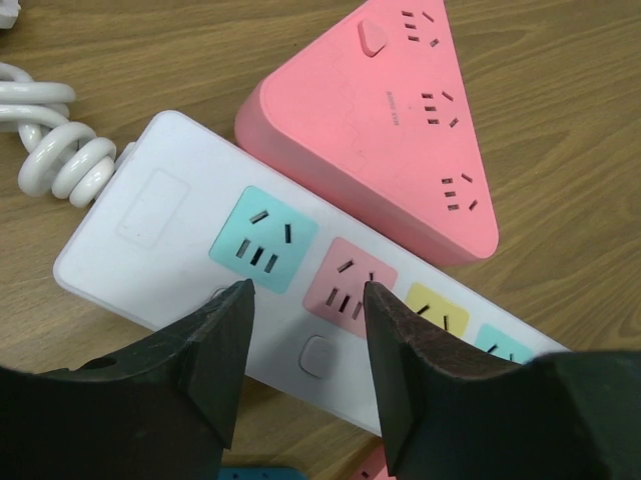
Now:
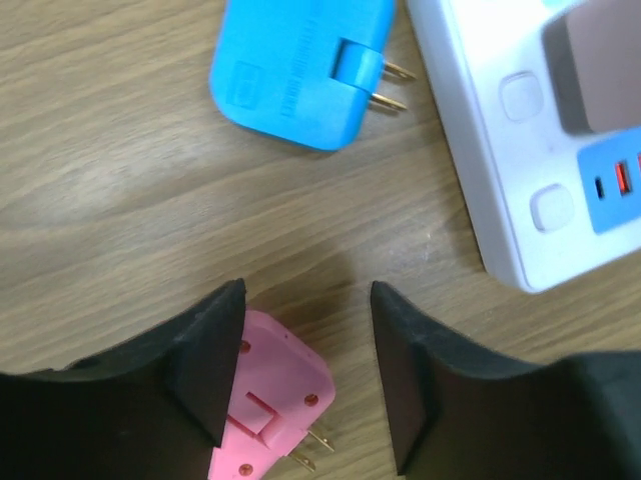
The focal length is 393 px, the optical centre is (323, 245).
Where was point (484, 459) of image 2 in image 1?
on the gripper
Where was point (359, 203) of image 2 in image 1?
hidden
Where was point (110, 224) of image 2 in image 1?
out of view
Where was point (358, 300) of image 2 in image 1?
out of view
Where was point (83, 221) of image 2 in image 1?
out of view
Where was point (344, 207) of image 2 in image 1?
hidden
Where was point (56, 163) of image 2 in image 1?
hidden
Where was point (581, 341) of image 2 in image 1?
out of view
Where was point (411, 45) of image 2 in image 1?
hidden
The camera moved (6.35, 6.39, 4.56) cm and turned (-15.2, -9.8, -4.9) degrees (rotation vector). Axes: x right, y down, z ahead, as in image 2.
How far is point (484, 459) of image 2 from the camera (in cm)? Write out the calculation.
In image 1: it moves with the camera, so can't triangulate
Estimated depth ~ 5.4 cm
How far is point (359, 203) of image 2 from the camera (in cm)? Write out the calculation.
In image 1: hidden, so can't triangulate
Estimated depth ~ 16.3 cm
